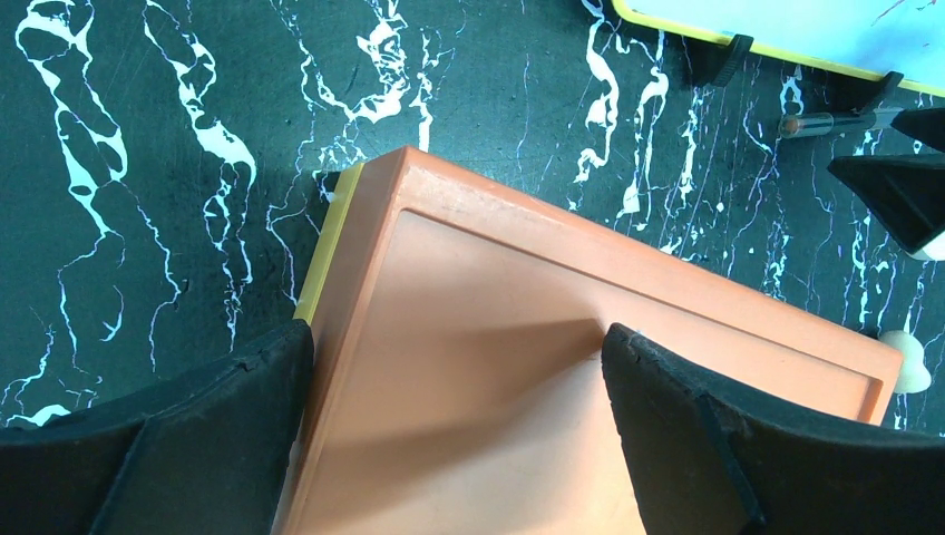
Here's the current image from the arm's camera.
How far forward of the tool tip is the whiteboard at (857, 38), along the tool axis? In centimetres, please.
23.9 centimetres
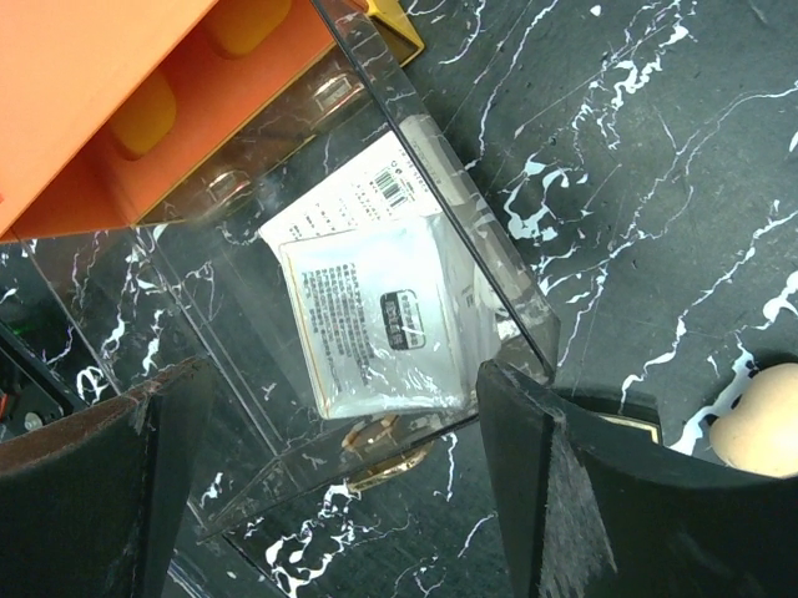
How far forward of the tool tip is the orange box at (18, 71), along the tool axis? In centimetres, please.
10.8 centimetres
